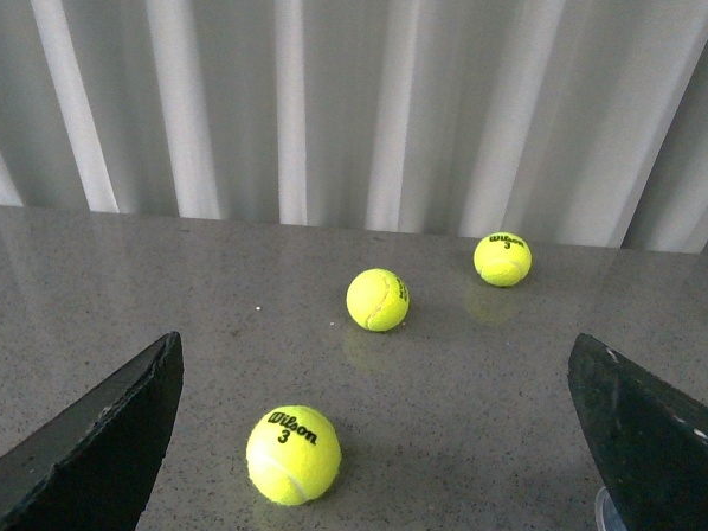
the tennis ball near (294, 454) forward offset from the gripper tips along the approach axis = 132 millimetres
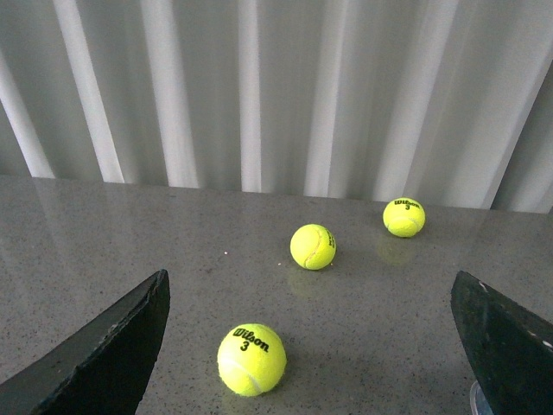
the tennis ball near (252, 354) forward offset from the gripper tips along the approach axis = 136 millimetres
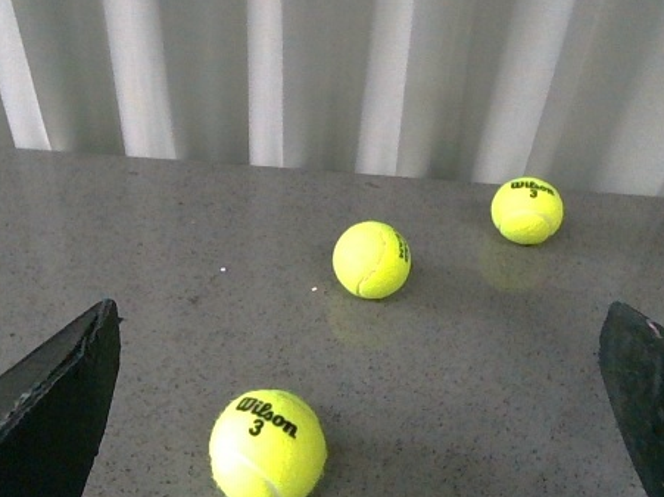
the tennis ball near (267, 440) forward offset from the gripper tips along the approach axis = 138 millimetres
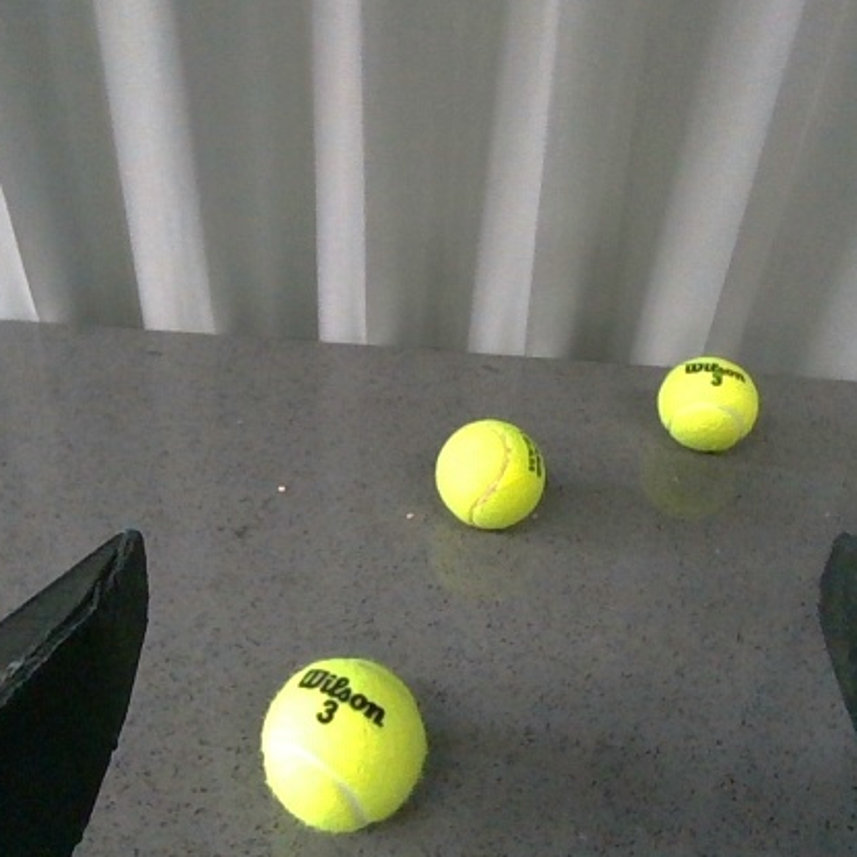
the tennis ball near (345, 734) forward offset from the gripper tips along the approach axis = 135 millimetres
